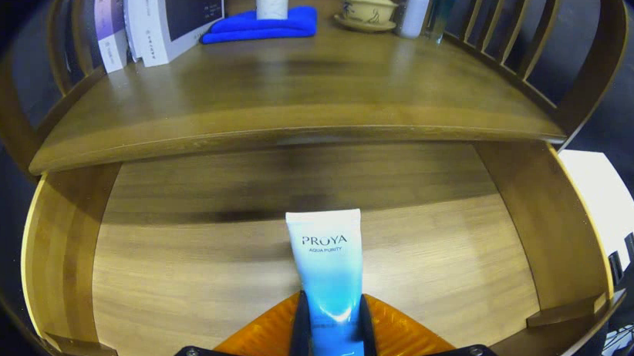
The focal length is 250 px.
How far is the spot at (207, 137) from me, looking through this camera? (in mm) ~128 millimetres
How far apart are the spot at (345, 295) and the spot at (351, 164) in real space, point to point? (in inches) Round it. ~7 inches
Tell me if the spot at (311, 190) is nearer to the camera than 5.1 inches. no
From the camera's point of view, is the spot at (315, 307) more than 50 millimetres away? yes
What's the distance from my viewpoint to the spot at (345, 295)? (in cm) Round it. ~12 centimetres
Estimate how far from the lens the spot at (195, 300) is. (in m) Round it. ~0.17 metres
